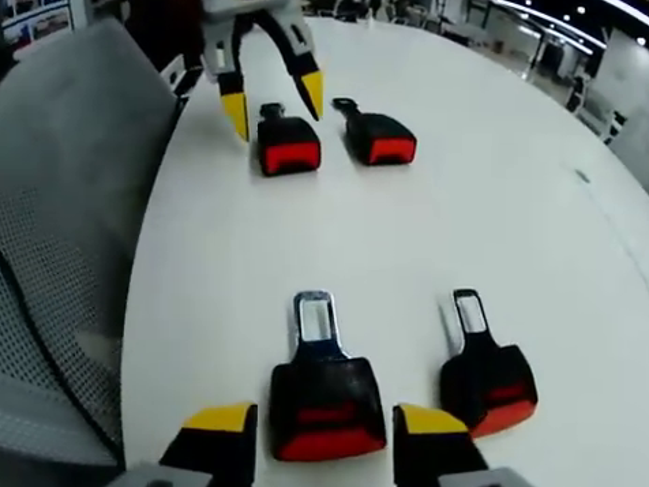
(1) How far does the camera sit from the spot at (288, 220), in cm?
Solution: 20.5 centimetres from the camera.
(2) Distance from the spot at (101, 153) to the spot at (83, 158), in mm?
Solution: Best guess: 25 millimetres.
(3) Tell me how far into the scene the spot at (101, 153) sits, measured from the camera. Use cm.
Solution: The camera is 19.3 centimetres from the spot at (101, 153).
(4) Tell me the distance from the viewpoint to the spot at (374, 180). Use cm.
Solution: Roughly 24.1 centimetres.
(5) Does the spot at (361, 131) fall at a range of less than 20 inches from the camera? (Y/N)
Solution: Y
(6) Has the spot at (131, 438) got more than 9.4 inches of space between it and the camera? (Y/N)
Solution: N
